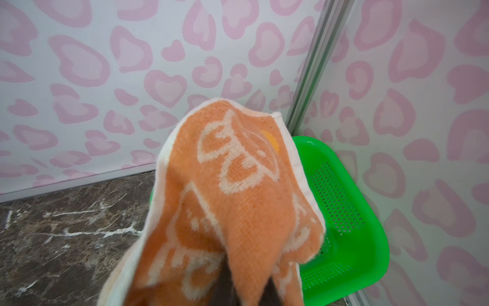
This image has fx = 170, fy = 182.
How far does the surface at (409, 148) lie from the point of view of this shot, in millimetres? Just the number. 242
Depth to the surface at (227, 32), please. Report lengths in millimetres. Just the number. 279
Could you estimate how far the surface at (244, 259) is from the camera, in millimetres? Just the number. 60
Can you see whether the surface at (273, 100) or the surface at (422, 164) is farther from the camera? surface at (273, 100)
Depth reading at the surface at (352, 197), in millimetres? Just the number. 329
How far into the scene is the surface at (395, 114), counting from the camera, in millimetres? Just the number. 249
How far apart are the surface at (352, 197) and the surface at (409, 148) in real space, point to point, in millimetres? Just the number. 127
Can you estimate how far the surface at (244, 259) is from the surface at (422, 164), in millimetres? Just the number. 298
